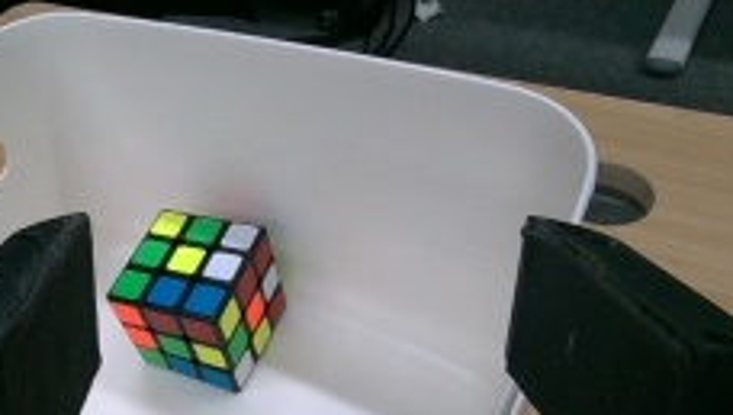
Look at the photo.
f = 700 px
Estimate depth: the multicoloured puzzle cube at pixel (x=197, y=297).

28 centimetres.

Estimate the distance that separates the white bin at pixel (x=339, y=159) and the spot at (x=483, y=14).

152 centimetres.

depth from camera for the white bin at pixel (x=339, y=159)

29 centimetres.

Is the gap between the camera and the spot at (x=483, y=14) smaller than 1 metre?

No.

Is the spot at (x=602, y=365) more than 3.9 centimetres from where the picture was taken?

Yes.

